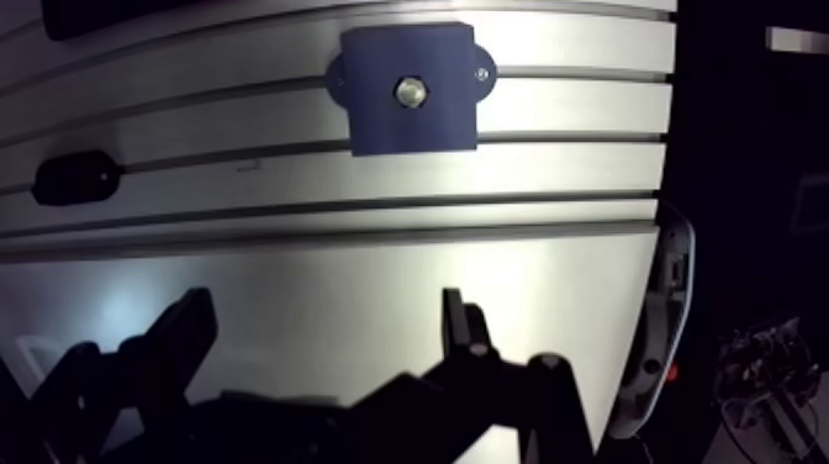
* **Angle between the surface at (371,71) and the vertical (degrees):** 87
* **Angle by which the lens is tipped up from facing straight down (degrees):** 24
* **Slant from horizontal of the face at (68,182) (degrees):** 9
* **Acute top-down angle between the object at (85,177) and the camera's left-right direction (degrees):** 3
